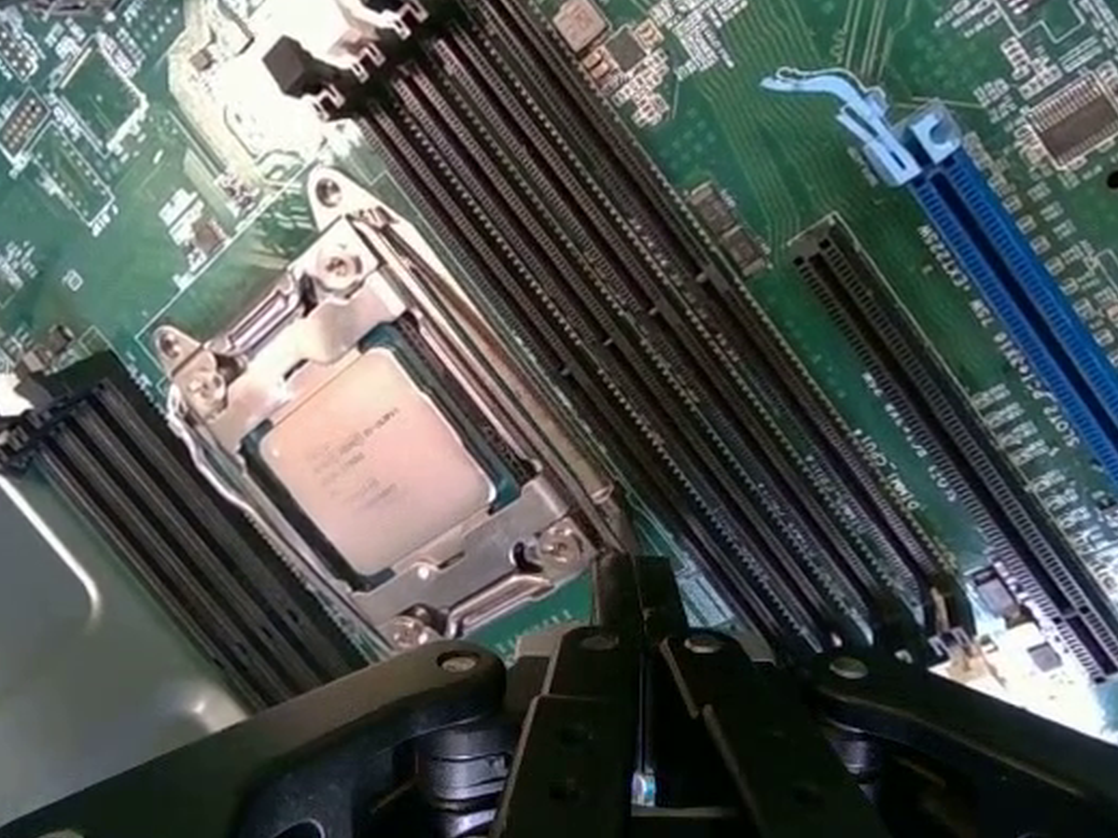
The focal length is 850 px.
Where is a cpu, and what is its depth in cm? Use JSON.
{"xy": [378, 466], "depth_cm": 17.2}
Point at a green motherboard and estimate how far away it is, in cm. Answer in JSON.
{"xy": [783, 106], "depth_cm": 13.5}
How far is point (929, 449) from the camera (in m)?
0.14
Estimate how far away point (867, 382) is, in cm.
14.5
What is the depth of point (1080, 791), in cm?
7.8
